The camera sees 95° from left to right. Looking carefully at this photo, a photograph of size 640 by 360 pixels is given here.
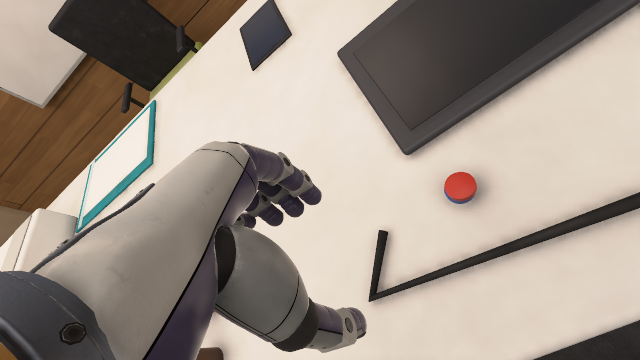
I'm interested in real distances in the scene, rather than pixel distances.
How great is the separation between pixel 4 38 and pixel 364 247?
8.754ft

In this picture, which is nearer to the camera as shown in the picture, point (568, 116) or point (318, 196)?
point (318, 196)

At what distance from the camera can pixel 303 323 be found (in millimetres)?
113

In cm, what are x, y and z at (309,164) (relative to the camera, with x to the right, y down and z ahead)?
(-2.2, -3.2, 61.5)

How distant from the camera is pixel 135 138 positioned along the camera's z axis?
3.899 ft

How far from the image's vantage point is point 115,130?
2620 millimetres

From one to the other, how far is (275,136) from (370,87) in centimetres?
25.9

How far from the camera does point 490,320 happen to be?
351 millimetres

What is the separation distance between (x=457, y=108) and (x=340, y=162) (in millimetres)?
221

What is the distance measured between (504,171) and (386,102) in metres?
0.229

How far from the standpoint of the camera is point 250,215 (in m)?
0.217

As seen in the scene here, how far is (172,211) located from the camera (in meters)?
0.086

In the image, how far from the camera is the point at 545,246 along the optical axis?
34.9cm

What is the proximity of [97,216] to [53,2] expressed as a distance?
1.579m

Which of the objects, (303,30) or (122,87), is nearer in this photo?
(303,30)

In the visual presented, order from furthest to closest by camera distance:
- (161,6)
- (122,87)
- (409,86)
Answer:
1. (122,87)
2. (161,6)
3. (409,86)

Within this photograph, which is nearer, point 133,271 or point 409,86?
point 133,271

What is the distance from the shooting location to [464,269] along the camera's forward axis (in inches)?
15.20

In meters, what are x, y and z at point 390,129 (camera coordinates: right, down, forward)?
(0.123, -0.088, 0.514)

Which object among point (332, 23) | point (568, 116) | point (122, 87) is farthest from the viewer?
point (122, 87)

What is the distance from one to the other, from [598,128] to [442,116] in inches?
7.28

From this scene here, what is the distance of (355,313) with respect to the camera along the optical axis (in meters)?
0.159

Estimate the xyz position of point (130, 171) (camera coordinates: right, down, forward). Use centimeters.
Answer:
(-69.8, -3.1, 108.9)
